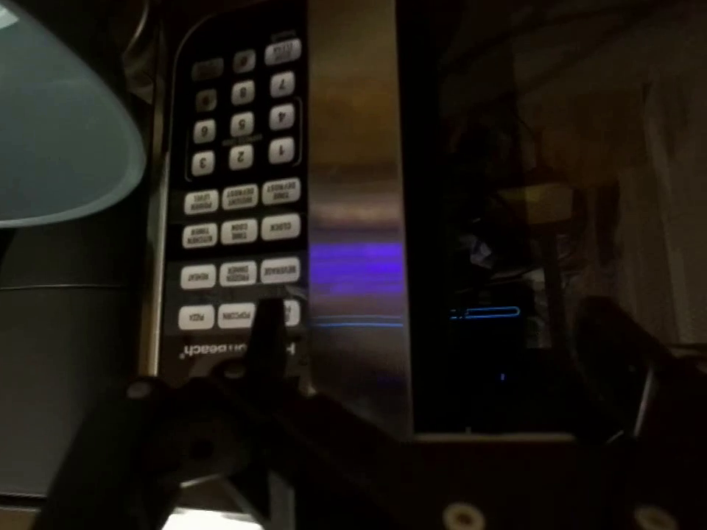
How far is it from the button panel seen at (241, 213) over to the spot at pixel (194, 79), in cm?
roughly 7.1cm
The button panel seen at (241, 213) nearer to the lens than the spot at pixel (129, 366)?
Yes.
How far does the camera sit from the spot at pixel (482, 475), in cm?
Depth: 8.8cm.
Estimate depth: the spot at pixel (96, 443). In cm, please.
Roughly 9.0cm.
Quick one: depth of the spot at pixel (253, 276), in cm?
Somewhere near 21.2cm.
